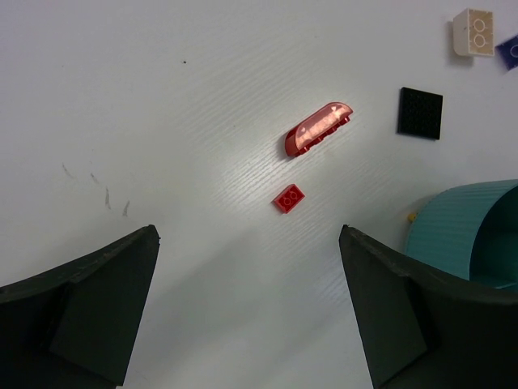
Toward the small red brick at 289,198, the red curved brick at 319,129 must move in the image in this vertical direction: down.
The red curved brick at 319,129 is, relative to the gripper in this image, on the right.
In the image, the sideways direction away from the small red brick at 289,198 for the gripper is left.
